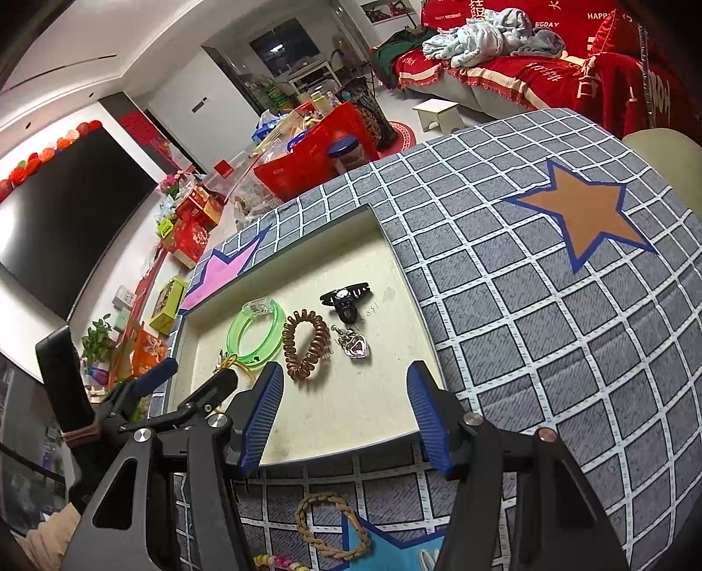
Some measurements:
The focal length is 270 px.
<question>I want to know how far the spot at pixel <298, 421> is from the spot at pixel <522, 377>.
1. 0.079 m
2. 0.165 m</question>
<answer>2. 0.165 m</answer>
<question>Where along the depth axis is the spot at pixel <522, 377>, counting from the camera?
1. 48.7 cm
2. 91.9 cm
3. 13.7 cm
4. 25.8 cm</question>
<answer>3. 13.7 cm</answer>
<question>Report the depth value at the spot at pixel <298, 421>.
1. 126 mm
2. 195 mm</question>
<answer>2. 195 mm</answer>
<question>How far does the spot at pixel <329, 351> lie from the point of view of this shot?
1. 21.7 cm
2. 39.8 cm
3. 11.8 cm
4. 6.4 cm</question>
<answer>1. 21.7 cm</answer>
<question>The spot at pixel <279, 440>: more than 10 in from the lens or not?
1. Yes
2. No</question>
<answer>2. No</answer>
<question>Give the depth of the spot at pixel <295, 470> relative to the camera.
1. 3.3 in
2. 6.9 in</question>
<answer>2. 6.9 in</answer>
